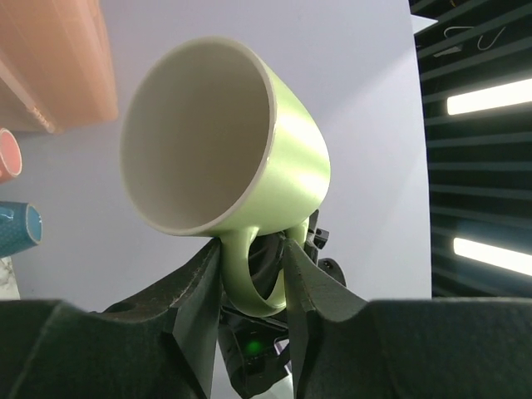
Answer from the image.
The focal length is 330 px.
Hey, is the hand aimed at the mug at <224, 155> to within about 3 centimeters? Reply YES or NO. YES
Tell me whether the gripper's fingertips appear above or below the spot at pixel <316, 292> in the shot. above
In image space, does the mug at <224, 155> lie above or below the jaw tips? above
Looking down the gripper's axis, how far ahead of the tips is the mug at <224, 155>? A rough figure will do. 6 centimeters
